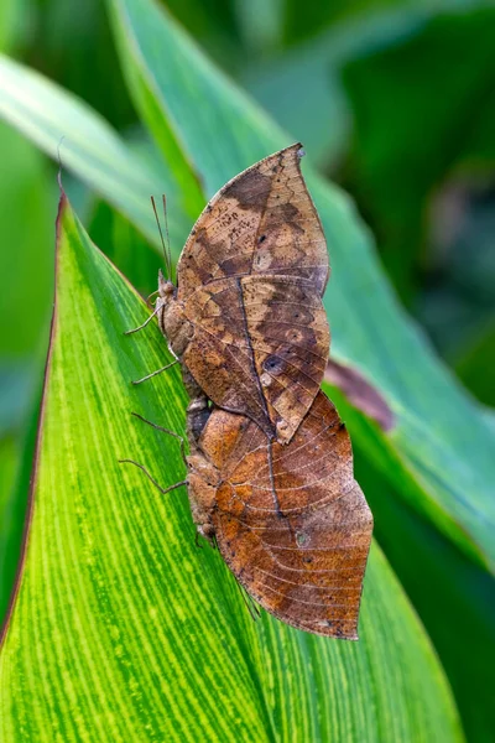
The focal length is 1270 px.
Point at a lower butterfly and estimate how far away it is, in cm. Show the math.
Position in the image: (286, 517)
Edge pixels: (222, 410), (350, 638)
Apparent size = sqrt((350 - 222)^2 + (638 - 410)^2) = 261 px
Real size ≈ 5.7 cm
Distance = focal length * real size / apparent size = 1270 * 5.7 / 261 = 27.7 cm
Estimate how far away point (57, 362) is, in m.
0.24
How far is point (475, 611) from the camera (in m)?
0.36
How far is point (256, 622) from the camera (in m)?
0.28
